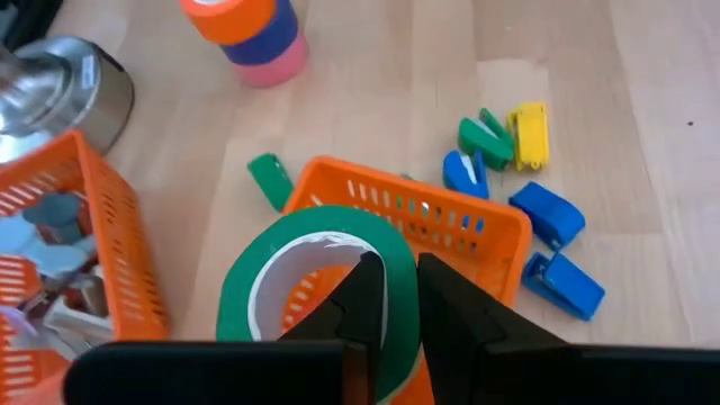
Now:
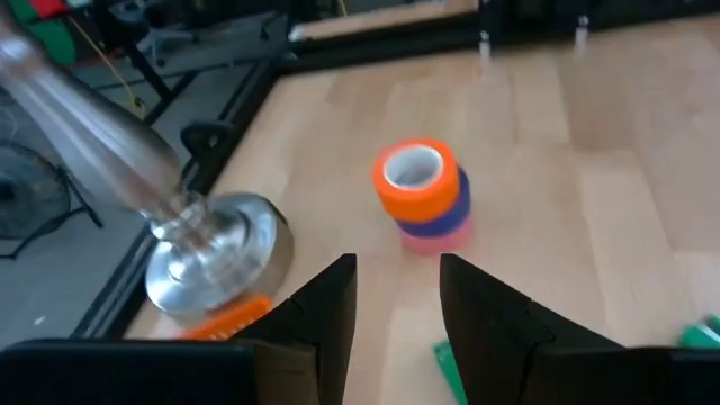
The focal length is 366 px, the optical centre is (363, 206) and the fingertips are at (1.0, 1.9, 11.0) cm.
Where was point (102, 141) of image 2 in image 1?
out of view
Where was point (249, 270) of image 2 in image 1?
[73, 114]
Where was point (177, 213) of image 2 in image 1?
out of view
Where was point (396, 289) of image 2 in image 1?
[232, 123]
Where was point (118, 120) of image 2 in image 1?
out of view
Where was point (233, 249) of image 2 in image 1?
[51, 93]
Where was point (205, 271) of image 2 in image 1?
[22, 116]
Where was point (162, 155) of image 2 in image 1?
out of view
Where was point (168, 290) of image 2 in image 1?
out of view
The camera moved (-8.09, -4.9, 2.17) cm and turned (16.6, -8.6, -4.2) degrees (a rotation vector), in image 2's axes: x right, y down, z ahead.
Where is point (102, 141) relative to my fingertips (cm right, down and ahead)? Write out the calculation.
Same point in image 1: out of view, so can't triangulate
Depth ≈ 21.3 cm
Right of the camera ≈ -15.4 cm
Down from the camera ≈ -3.9 cm
Offset = (right, down, depth) − fingertips = (-15.4, -3.9, 21.3) − (1.0, 1.9, 11.0) = (-16.4, -5.8, 10.3) cm
If I closed now, would that point be between the fingertips? no
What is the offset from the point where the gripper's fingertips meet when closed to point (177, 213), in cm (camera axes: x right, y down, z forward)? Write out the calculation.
Same point in image 1: out of view, so can't triangulate
Depth ≈ 26.7 cm
Right of the camera = (x − centre x) × depth ÷ focal length = (177 − 363) × 26.7 ÷ 366 = -13.6 cm
Down from the camera = (y − centre y) × depth ÷ focal length = (213 − 206) × 26.7 ÷ 366 = 0.5 cm
Offset = (right, down, depth) − fingertips = (-13.6, 0.5, 26.7) − (1.0, 1.9, 11.0) = (-14.6, -1.4, 15.7) cm
If I closed now, would that point be between the fingertips? no
